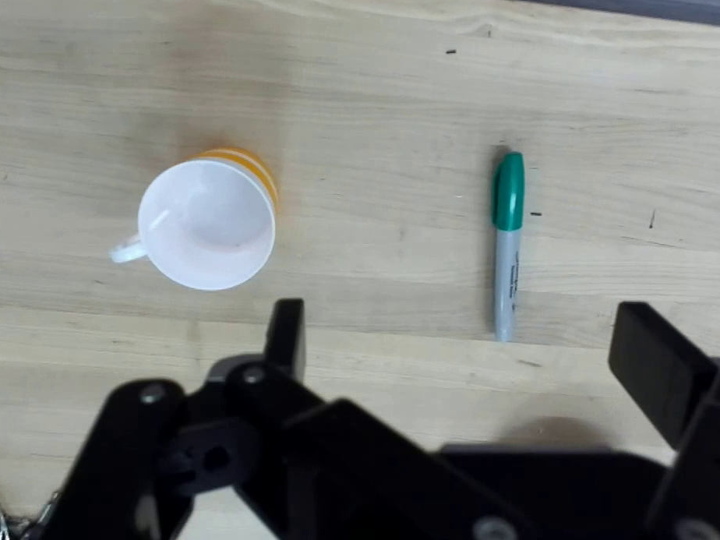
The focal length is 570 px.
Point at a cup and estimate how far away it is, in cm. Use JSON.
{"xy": [210, 199], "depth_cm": 37.4}
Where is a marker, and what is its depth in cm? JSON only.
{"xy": [507, 184], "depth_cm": 37.9}
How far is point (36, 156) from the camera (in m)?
0.371
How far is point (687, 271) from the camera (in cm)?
42.5
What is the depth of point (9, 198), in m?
0.379
